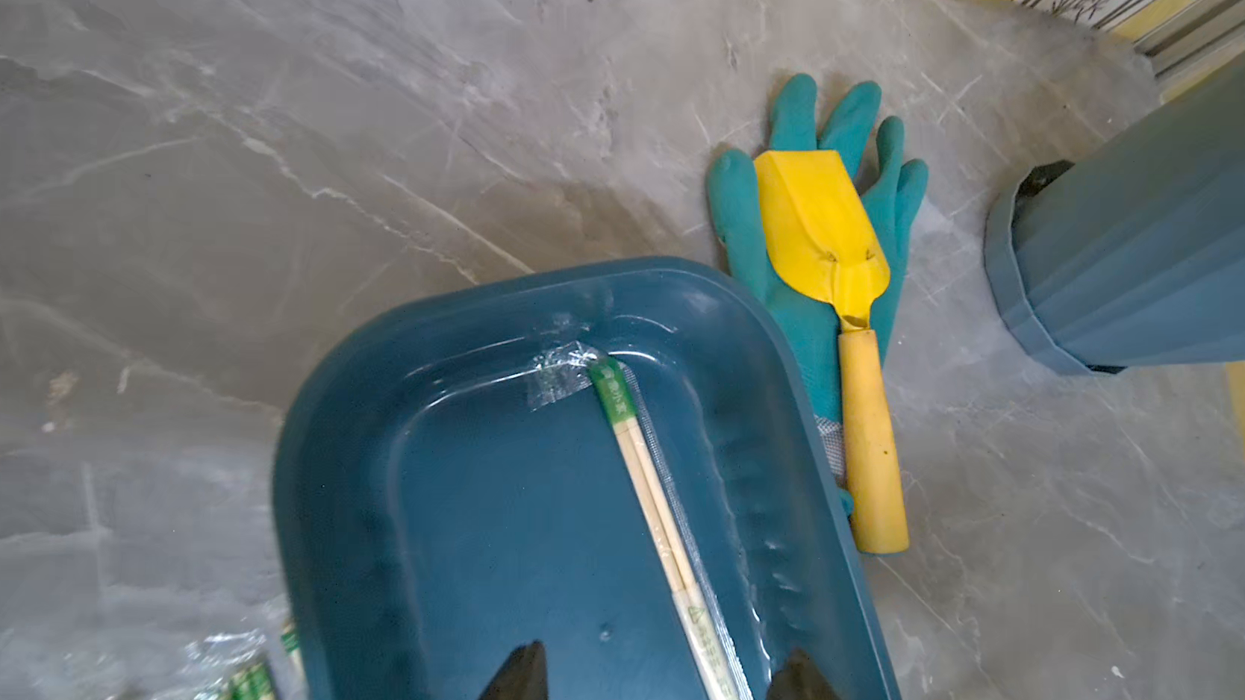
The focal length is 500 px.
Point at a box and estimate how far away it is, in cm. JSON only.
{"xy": [472, 541], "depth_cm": 19.7}
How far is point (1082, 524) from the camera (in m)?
0.307
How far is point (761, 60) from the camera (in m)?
0.286
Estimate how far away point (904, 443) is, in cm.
27.4
